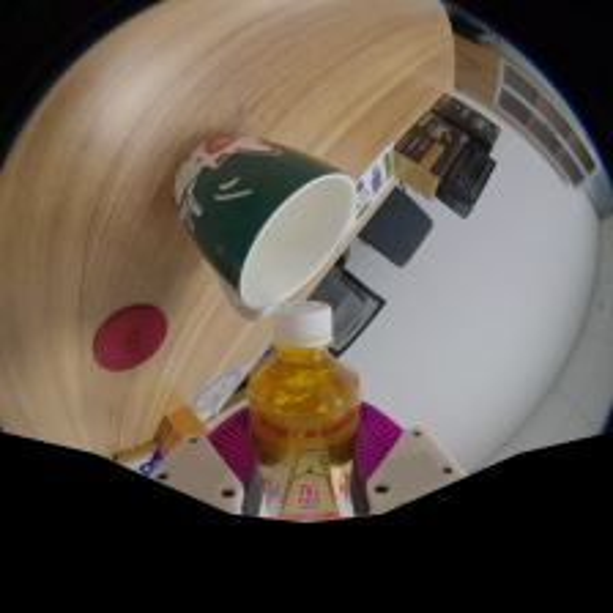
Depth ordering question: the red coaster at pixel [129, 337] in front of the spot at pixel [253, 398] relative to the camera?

No

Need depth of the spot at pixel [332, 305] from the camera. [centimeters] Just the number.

110.3

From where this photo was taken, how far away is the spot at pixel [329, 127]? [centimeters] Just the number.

19.4

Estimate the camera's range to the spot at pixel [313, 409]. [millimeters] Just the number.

91

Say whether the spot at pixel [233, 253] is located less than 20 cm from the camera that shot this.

Yes

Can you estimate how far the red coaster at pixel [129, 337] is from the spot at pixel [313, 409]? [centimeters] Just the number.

19.2

